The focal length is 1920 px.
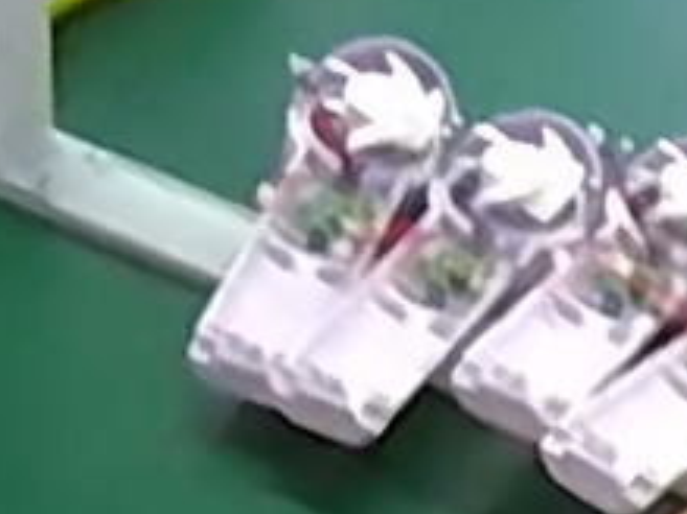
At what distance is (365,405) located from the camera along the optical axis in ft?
2.012

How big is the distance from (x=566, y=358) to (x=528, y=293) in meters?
0.036

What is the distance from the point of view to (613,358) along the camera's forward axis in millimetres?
638

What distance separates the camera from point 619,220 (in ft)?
2.288

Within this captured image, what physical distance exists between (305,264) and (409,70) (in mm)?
95

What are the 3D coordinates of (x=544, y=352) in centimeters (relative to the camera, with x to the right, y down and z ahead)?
(6.7, 3.2, 63.5)

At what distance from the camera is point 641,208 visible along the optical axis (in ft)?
2.304

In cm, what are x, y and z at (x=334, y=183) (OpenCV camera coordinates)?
(-0.3, -2.8, 71.9)

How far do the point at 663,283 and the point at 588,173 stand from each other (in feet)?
0.198

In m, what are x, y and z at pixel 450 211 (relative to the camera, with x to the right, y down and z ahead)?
(0.039, -0.017, 0.706)

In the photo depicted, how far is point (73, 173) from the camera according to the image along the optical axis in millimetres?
766

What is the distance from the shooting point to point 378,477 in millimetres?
668

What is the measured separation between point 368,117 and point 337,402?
0.147 m

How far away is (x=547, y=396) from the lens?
0.611 meters

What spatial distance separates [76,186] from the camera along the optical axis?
30.19 inches

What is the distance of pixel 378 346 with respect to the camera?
648 millimetres
